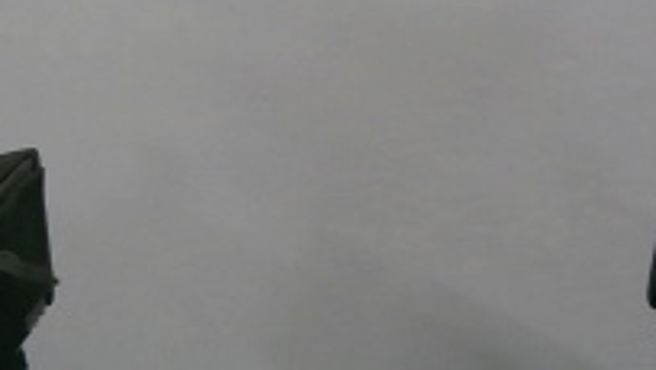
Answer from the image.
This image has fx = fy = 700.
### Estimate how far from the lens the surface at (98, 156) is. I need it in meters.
I'd estimate 0.163 meters.

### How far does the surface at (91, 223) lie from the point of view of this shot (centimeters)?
The depth is 15.5 centimeters.

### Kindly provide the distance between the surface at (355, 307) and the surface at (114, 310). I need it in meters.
I'd say 0.050 meters.

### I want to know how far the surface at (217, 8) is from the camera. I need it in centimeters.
Its depth is about 18.4 centimeters.

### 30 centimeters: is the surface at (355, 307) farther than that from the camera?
no

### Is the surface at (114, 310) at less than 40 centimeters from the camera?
yes

